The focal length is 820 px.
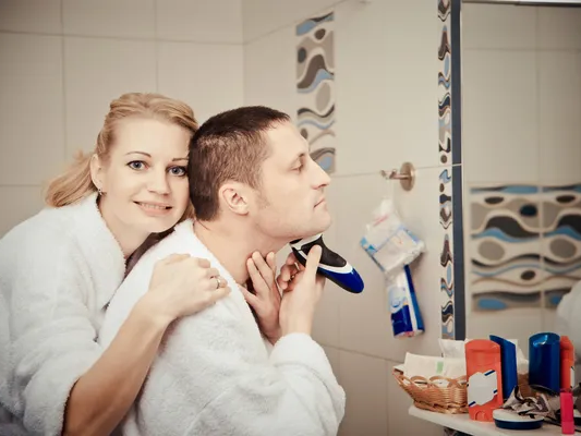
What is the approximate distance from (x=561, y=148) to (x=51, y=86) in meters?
1.04

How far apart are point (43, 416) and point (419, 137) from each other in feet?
3.22

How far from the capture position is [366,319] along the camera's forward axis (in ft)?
6.66

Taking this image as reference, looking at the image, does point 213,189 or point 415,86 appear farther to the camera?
point 415,86

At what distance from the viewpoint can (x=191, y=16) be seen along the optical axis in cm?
193

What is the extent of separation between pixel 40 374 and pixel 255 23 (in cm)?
113

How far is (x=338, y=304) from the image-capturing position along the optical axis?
213 centimetres

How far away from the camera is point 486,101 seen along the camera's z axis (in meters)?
1.70

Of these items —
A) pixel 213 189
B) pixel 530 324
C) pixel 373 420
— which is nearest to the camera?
pixel 213 189

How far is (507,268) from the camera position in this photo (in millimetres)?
1687

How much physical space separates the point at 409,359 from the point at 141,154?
0.66m

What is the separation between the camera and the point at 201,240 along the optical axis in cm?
141

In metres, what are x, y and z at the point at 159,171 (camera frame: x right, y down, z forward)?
(-0.23, -0.08, 1.45)

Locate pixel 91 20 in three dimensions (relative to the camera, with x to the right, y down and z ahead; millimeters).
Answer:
(-435, -431, 1799)

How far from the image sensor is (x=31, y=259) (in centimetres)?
142

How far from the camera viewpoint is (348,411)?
211cm

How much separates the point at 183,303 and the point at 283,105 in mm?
1033

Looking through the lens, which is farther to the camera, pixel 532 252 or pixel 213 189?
pixel 532 252

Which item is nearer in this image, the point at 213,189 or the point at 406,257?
the point at 213,189

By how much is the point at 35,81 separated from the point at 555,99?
3.46 feet

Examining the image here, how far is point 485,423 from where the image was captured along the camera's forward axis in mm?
1519

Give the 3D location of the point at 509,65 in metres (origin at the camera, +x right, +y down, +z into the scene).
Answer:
(0.45, -0.31, 1.67)

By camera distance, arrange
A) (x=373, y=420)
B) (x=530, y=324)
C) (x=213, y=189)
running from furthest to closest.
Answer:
(x=373, y=420)
(x=530, y=324)
(x=213, y=189)
